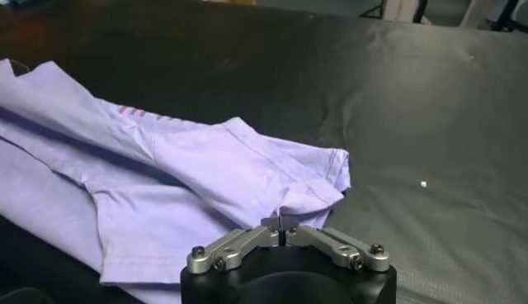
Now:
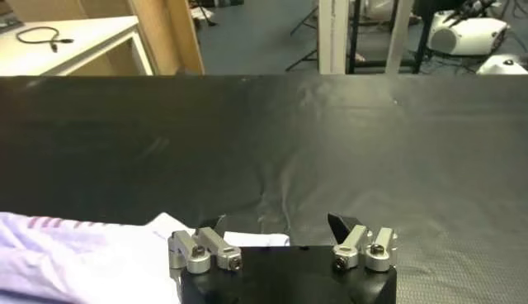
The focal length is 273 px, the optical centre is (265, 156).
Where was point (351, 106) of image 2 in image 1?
[421, 56]
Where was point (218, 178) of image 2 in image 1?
[282, 101]
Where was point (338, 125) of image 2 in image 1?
[405, 71]
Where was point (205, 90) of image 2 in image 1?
[272, 22]
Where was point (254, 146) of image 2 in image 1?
[319, 78]
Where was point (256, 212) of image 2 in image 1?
[318, 133]
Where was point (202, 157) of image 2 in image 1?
[268, 81]
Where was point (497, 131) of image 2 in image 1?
out of view
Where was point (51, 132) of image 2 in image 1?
[128, 42]
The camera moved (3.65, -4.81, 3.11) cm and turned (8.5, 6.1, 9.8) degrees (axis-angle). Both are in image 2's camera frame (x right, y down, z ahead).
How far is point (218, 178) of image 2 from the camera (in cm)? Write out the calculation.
Same point in image 1: (282, 101)
Lens distortion: small
Without the rotation = (282, 101) rotated by (-8.5, -6.1, -9.8) degrees = (247, 142)
Parallax in y = 142 − 178 = -36 px
Pixels from centre = 142 − 156 = -14 px
Depth = (focal length × move down − pixels from centre × move ahead) / parallax = (273 × (-4.81) − (-14) × 3.11) / (-36) = (-1313.13 − (-43.54)) / (-36) = -1269.59 / (-36) = 35.3 cm
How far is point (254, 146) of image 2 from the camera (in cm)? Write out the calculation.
Same point in image 1: (319, 78)
Lens distortion: small
Without the rotation = (319, 78) rotated by (-8.5, -6.1, -9.8) degrees = (278, 116)
Parallax in y = 116 − 146 = -30 px
Pixels from centre = 116 − 156 = -40 px
Depth = (focal length × move down − pixels from centre × move ahead) / parallax = (273 × (-4.81) − (-40) × 3.11) / (-30) = (-1313.13 − (-124.4)) / (-30) = -1188.73 / (-30) = 39.6 cm
